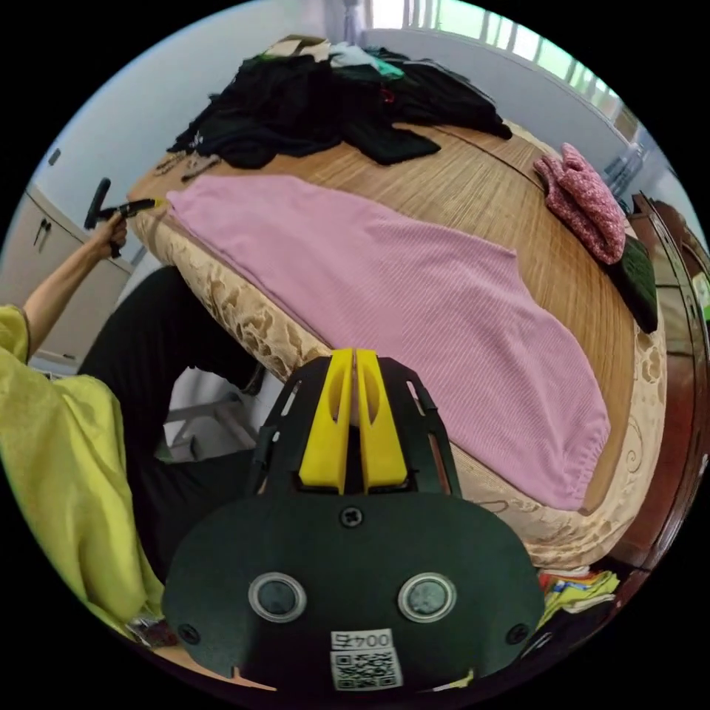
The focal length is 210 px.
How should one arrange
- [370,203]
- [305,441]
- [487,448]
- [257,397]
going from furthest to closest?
[257,397], [370,203], [487,448], [305,441]

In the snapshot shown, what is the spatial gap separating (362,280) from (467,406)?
184 mm

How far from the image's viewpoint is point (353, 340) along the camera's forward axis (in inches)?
8.50

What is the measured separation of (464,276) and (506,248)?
146mm

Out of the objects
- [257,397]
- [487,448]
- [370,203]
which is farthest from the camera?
[257,397]

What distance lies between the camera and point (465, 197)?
274 mm

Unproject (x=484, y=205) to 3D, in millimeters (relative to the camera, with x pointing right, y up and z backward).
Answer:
(234, 281, -271)

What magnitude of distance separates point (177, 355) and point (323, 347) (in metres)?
0.309

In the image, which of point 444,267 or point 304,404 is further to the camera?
point 444,267

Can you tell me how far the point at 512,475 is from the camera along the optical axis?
18.3cm

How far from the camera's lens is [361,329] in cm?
21.8

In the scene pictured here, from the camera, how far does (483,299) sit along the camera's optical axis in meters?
0.211

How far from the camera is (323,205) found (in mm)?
248

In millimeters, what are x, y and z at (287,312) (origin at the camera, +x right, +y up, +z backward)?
(-82, 54, -230)

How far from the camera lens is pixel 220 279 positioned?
24.5 cm

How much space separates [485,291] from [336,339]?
187 mm

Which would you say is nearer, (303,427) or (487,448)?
(303,427)

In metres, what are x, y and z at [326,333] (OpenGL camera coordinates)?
(-0.033, 0.027, -0.219)

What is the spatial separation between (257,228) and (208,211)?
0.462ft

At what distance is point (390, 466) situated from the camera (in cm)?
6.3

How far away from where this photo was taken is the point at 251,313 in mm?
239

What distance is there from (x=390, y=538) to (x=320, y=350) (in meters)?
0.197

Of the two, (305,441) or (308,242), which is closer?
(305,441)
